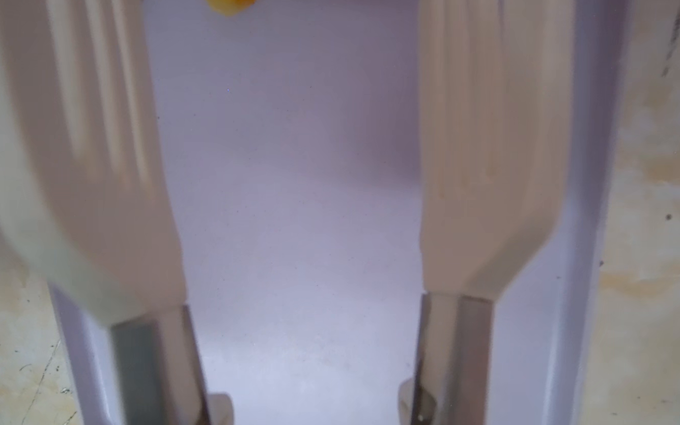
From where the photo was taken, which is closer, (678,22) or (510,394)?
(678,22)

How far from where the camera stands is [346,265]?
0.169 meters

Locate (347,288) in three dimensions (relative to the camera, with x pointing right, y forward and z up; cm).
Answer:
(0.3, 17.1, -3.6)

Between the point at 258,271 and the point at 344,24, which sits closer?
the point at 344,24

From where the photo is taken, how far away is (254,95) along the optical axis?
0.160 meters

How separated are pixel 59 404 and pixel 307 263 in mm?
189

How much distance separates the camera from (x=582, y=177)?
6.11 inches

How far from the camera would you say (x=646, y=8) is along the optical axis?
0.149 m

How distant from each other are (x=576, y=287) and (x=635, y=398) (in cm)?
6.9

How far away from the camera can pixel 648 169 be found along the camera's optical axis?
158mm

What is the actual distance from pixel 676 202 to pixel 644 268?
30 mm

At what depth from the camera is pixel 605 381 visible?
174 millimetres

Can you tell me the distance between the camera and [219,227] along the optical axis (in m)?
0.171

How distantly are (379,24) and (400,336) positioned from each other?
13.6 centimetres

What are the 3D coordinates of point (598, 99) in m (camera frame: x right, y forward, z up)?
(0.105, 0.149, 0.043)

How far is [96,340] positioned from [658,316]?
0.296 meters

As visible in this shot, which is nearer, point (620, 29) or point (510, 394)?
point (620, 29)

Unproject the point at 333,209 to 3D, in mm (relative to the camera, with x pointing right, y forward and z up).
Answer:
(-3, 165, 1)

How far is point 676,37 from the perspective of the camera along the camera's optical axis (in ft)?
0.491

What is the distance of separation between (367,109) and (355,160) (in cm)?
2.2

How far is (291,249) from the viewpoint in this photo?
17.0 centimetres
